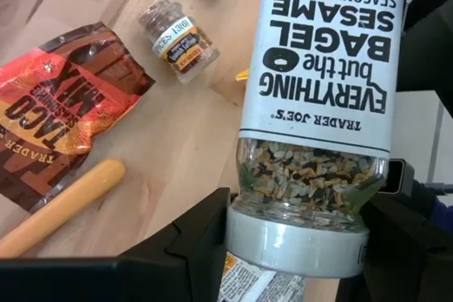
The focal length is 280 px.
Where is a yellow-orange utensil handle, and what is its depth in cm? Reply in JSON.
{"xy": [101, 177], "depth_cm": 20.1}
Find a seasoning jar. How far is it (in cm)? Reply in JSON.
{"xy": [183, 45], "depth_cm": 21.0}
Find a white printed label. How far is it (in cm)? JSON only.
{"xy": [322, 88], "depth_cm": 7.5}
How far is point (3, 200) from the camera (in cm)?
17.7
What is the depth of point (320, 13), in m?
0.078
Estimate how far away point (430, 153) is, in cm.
211.0
